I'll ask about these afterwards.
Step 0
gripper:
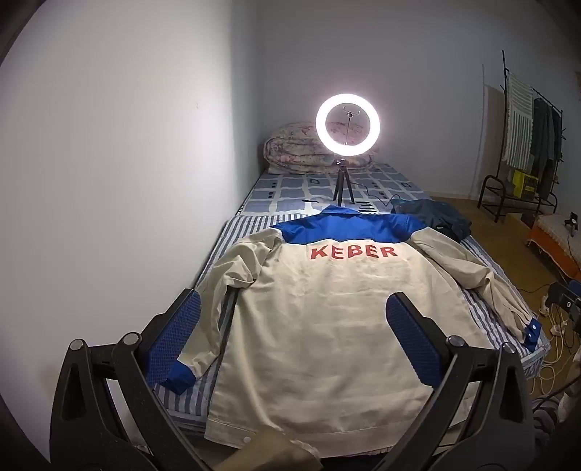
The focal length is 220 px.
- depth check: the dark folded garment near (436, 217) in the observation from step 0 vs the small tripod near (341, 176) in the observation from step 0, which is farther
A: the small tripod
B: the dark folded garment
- A
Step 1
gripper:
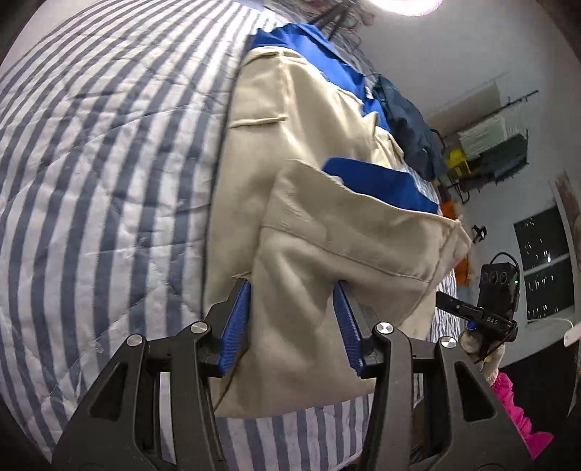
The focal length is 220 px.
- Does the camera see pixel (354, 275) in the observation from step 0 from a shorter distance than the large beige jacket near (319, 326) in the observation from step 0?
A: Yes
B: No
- B
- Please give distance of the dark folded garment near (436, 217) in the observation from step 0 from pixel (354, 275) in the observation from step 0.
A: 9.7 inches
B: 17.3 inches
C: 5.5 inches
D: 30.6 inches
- B
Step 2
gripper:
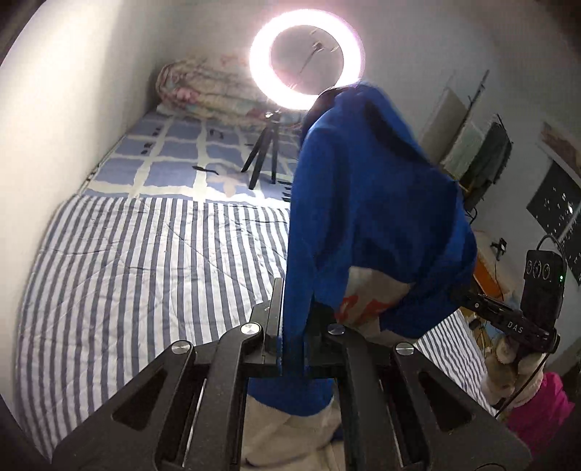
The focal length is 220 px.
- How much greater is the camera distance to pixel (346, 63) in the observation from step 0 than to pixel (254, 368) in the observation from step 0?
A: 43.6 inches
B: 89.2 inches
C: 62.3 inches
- A
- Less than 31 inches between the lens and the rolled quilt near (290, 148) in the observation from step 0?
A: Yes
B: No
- B
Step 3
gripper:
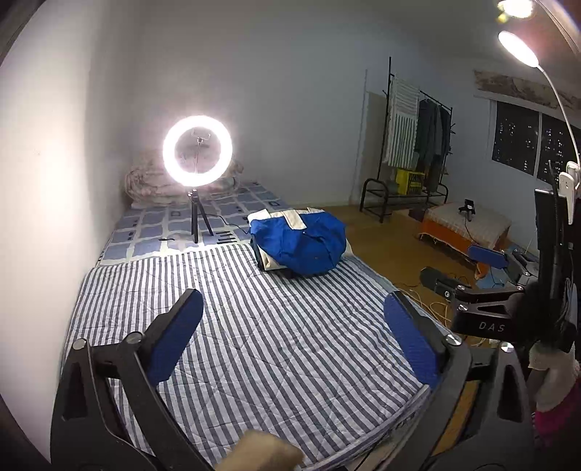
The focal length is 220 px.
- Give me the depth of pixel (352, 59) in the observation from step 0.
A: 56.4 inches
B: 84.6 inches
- A
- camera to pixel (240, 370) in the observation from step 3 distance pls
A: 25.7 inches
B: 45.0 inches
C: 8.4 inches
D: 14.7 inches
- D
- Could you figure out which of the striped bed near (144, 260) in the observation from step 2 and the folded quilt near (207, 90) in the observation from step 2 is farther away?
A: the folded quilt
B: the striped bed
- A
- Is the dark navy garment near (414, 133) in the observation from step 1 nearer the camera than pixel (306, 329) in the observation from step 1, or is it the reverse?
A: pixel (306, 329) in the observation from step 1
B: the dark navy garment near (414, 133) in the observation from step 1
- A
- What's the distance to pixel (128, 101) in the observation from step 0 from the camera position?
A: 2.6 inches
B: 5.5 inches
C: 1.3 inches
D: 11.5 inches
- D
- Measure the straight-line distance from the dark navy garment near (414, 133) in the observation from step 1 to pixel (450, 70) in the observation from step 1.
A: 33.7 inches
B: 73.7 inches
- B
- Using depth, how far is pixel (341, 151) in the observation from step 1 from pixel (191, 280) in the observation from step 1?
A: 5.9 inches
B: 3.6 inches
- A
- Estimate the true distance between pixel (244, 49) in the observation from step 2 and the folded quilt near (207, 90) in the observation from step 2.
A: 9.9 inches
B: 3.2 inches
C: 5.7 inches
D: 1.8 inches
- A
